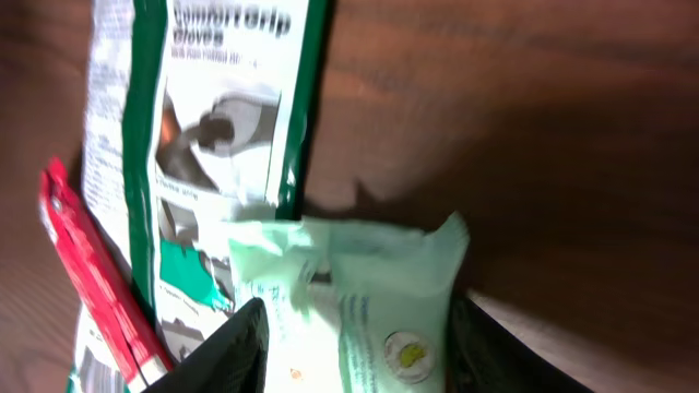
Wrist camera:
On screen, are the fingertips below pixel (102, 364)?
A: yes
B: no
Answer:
B
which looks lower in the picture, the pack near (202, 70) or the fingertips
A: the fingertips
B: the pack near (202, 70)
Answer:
A
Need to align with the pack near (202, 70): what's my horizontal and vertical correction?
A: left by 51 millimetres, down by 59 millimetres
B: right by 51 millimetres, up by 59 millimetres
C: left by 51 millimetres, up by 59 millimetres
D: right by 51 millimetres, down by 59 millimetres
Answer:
C
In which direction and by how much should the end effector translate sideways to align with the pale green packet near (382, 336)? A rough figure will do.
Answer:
Right by 9 millimetres
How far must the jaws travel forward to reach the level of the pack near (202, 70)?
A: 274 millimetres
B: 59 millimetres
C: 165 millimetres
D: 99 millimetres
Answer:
B
